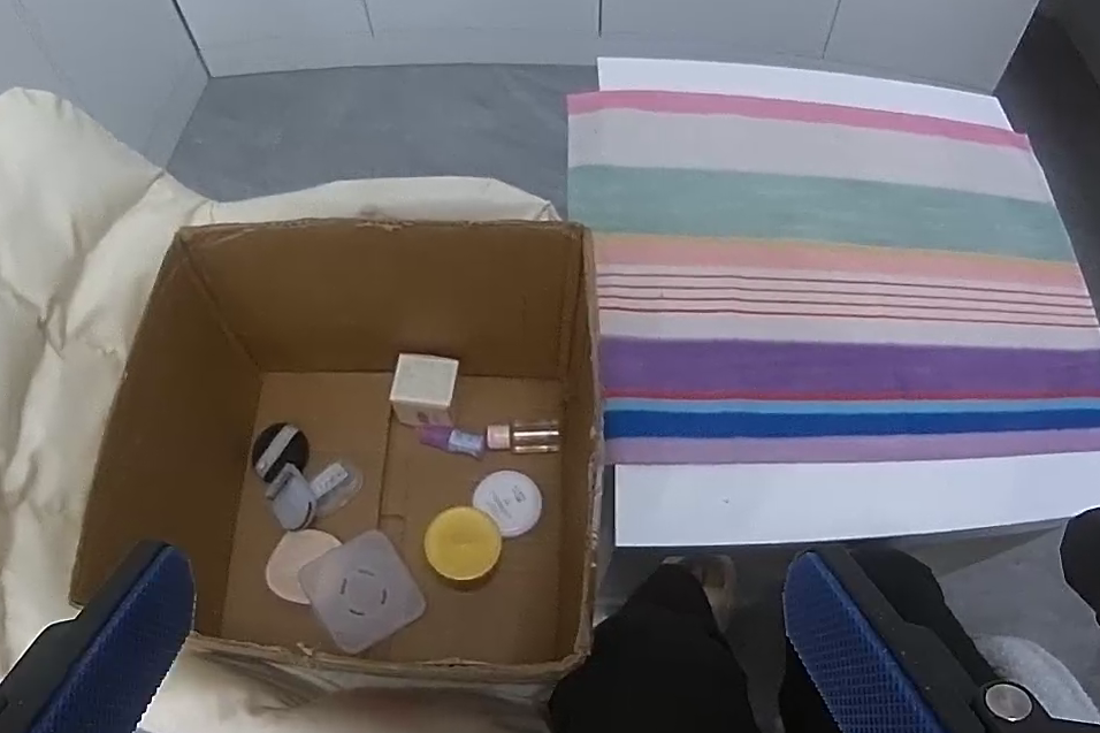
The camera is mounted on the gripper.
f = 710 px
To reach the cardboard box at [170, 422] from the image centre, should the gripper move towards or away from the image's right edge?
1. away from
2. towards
1
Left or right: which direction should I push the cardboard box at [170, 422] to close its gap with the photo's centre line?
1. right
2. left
1
